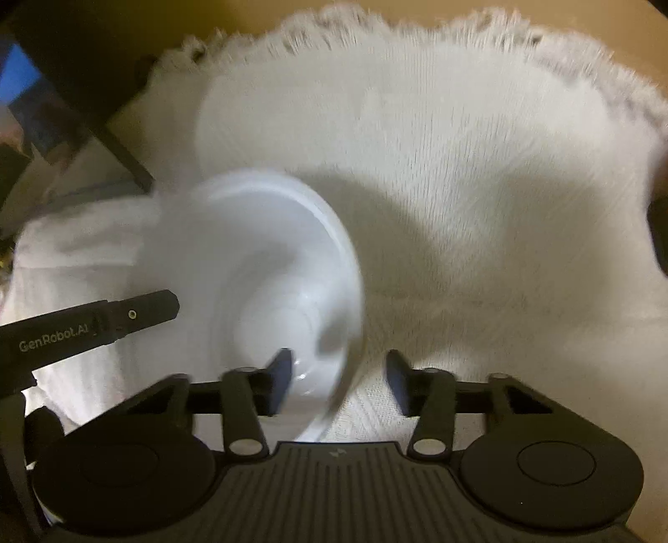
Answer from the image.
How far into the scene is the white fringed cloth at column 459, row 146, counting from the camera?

About 156 millimetres from the camera.

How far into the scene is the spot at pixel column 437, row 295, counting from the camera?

About 180 millimetres from the camera.

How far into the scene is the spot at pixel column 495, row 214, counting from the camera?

About 164 millimetres from the camera.

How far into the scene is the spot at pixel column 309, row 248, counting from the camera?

About 149 millimetres from the camera.

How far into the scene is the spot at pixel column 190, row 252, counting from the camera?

About 153 millimetres from the camera.

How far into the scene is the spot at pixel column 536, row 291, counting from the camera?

About 162 millimetres from the camera.

